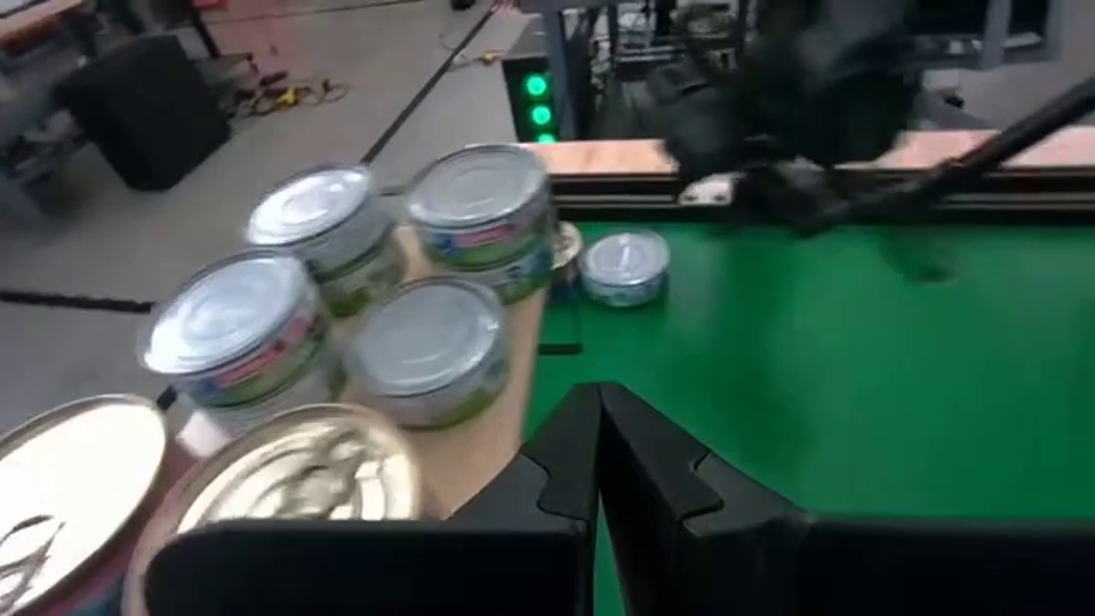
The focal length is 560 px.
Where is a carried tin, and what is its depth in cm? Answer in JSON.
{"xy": [428, 351], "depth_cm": 28.3}
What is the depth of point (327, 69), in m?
3.731
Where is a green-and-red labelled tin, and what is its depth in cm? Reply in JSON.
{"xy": [93, 461], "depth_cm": 19.4}
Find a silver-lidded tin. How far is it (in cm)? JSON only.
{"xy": [625, 262], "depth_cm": 52.4}
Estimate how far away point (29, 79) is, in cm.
264.7
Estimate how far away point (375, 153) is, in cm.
277.7
